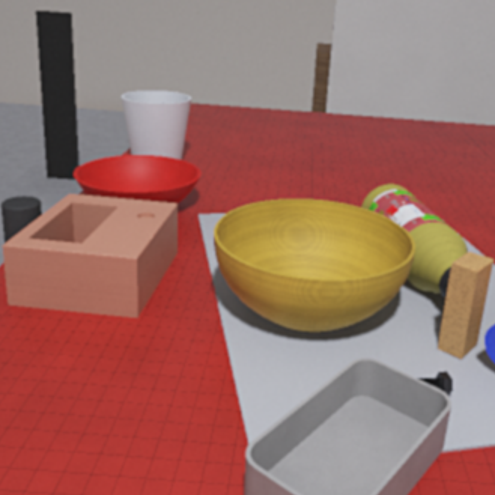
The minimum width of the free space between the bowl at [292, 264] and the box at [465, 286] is 0.03 meters.
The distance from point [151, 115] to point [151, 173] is 0.08 meters.
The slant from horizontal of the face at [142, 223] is 4 degrees.
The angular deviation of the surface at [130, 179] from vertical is 44 degrees.
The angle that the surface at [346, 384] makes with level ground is 90 degrees.
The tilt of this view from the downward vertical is 65 degrees.
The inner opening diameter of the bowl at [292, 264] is 0.14 meters.
